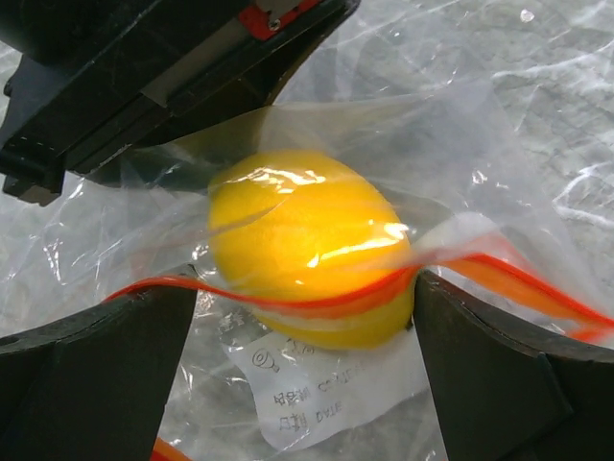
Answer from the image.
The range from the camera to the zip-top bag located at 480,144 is 18.1 cm.
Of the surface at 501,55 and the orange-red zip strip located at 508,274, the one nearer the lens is the orange-red zip strip located at 508,274.
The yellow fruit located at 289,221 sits 13.1 cm from the camera.
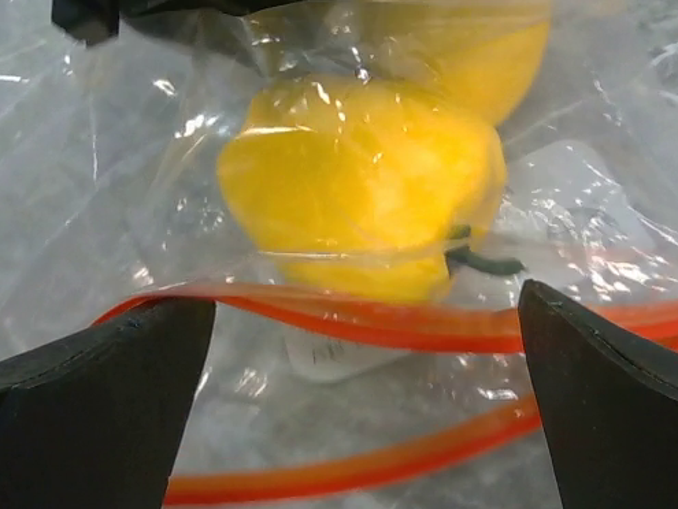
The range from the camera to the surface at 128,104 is 22.8 cm.
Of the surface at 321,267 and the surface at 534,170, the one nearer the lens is the surface at 321,267.
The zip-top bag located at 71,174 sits 22.7 cm from the camera.
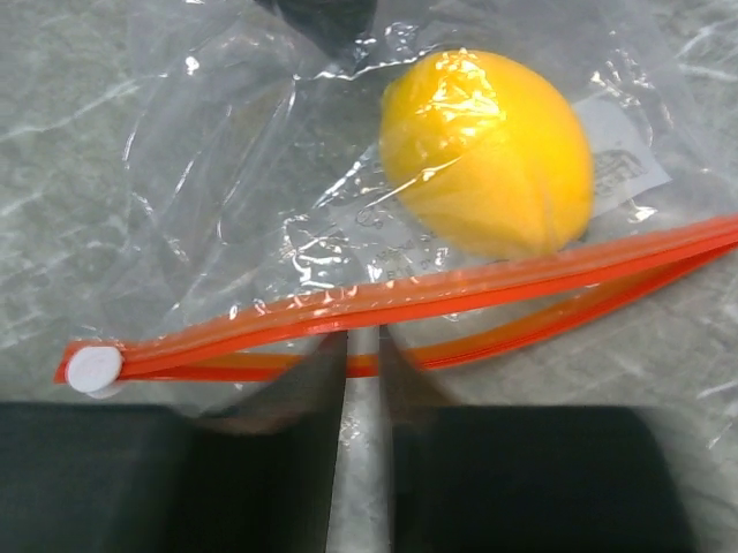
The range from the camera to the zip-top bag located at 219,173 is 22.8 cm.
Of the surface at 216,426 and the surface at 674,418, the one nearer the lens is the surface at 216,426.
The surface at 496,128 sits 15.3 cm from the camera.
